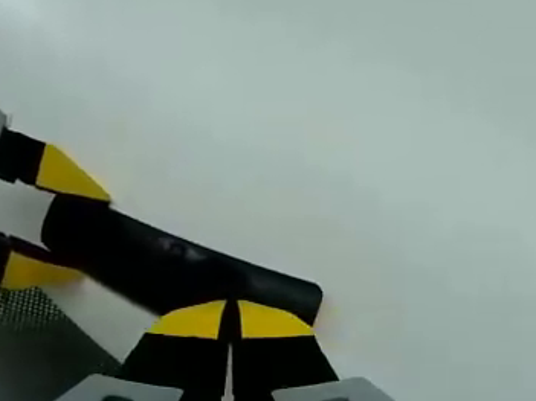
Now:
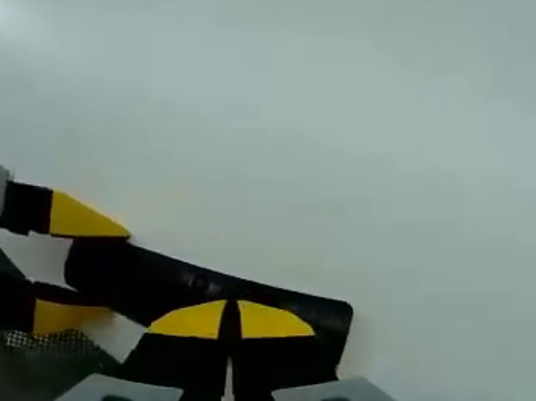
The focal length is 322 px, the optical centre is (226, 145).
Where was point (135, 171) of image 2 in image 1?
[126, 132]
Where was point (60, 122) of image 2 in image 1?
[56, 80]
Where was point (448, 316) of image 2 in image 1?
[417, 304]
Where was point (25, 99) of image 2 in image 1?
[23, 56]
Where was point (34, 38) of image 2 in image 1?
[41, 0]
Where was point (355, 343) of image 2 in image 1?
[324, 323]
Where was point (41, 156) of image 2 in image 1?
[32, 110]
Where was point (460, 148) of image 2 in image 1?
[439, 148]
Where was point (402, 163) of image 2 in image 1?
[384, 154]
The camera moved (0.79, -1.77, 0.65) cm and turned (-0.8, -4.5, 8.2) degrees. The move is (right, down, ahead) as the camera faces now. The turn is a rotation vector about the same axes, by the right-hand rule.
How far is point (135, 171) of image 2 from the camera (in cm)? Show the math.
Same point in image 1: (126, 132)
Lens distortion: small
Corrected for the turn = (126, 132) rotated by (0.8, 4.5, -8.2) degrees = (152, 140)
Disparity in y = 140 - 171 = -31 px
Pixels from centre = 140 - 145 = -5 px
Depth = (focal length * move down - pixels from centre * move ahead) / disparity = (322 * (-1.77) - (-5) * 0.65) / (-31) = (-569.94 - (-3.25)) / (-31) = -566.69 / (-31) = 18.3 cm
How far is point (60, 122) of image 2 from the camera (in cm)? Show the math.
Same point in image 1: (56, 80)
Lens distortion: too large to triangulate
Depth by eye: about 22.2 cm
